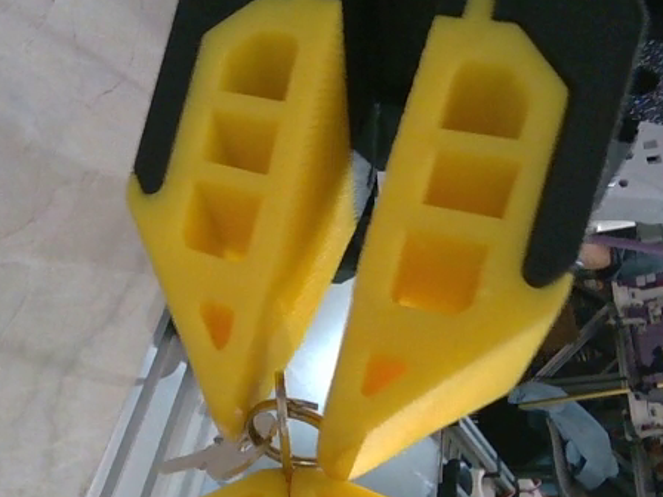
The estimated depth of the spot at <487, 253> from the camera is 0.075 metres.
In this image, the depth of the spot at <36, 167> is roughly 0.349 metres.
The spot at <17, 459> and the spot at <469, 80> are 0.317 metres apart.
The estimated distance from the spot at <487, 253> to the spot at <378, 302> is 0.015 metres.
The estimated depth of the spot at <17, 459> from the camera is 0.296 metres.
Seen from the camera, the spot at <358, 17> lies at a depth of 0.099 metres.
